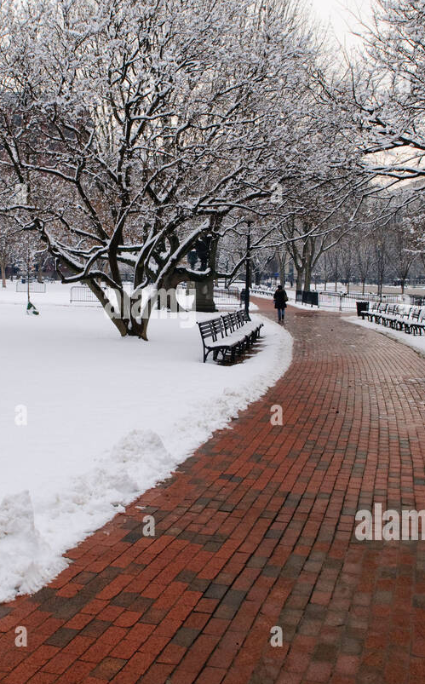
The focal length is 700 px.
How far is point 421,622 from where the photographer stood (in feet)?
14.4

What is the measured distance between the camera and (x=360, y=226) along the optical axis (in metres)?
15.2

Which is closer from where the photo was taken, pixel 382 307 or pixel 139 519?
pixel 139 519

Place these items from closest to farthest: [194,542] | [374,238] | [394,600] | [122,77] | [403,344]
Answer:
[394,600] → [194,542] → [122,77] → [403,344] → [374,238]

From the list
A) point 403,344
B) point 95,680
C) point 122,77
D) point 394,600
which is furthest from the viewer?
point 403,344

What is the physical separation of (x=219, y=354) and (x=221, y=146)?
4763mm

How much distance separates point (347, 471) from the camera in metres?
7.65

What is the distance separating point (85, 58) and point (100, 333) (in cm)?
846

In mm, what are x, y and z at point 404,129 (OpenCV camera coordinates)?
(3066, -3417, 11692)

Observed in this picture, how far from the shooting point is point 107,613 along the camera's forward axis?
427 cm

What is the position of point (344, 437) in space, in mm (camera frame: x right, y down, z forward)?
(1679, 1224, 9219)

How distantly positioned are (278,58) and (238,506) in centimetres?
1316

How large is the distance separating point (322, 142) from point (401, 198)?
185 centimetres

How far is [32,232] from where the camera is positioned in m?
19.3

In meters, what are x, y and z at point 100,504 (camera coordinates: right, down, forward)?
(-0.98, 1.42, 6.09)

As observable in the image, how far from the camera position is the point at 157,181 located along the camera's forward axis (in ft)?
58.2

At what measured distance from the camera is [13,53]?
54.7 ft

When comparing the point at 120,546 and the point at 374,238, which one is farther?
the point at 374,238

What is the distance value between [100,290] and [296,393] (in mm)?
8198

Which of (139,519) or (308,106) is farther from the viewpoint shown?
(308,106)

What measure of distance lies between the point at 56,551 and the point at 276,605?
65.4 inches

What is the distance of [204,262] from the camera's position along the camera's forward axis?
2577 cm

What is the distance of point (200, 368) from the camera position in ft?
46.6
